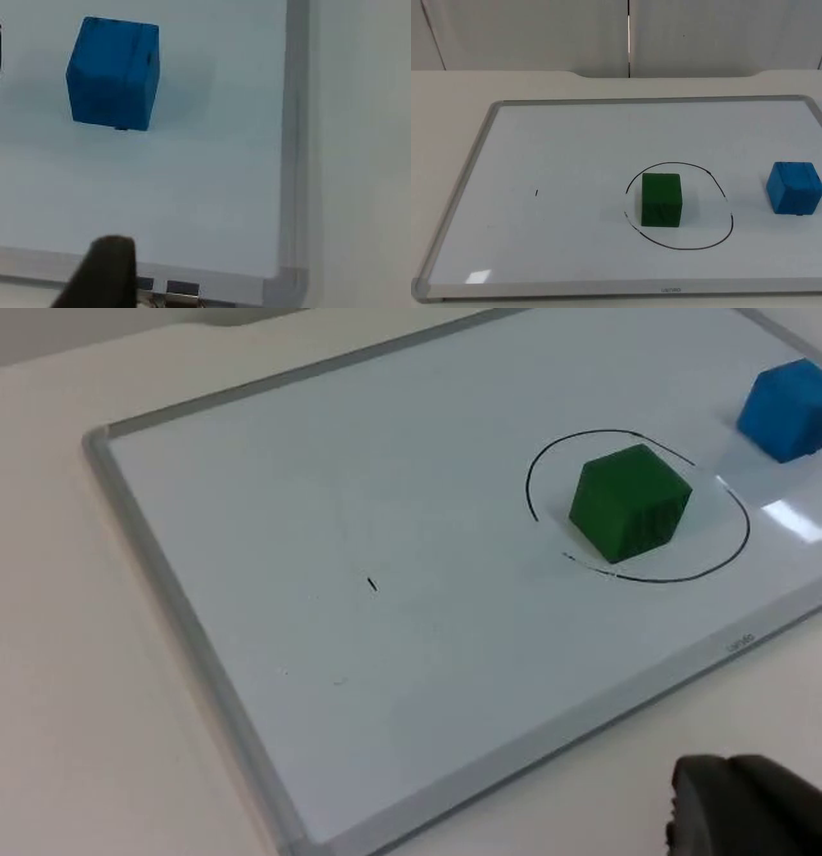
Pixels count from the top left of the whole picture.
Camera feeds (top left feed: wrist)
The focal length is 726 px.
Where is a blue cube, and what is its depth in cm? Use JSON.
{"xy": [115, 72], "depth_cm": 43.2}
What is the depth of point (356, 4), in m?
0.549
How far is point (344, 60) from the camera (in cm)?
51.2
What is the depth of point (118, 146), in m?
0.459
